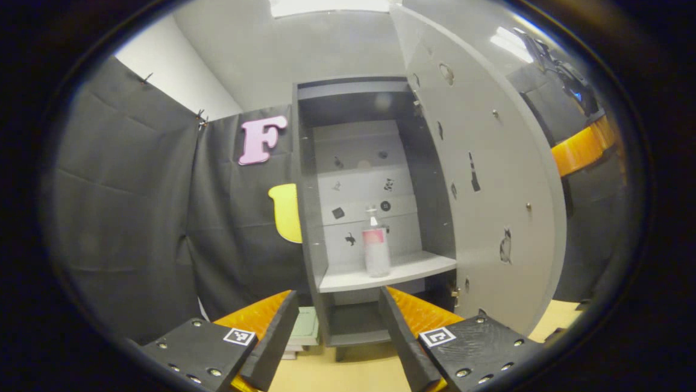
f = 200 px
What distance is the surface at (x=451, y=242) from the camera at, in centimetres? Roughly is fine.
Close to 48 cm.
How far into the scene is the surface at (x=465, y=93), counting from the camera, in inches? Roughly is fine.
11 in from the camera.
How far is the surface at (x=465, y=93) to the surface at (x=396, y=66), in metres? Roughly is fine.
Around 2.55 m, point to point.
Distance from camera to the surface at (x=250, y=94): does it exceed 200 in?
No
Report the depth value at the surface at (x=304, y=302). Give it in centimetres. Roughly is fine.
That's 80 cm.
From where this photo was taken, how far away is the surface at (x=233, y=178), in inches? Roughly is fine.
The surface at (x=233, y=178) sits about 38 in away.
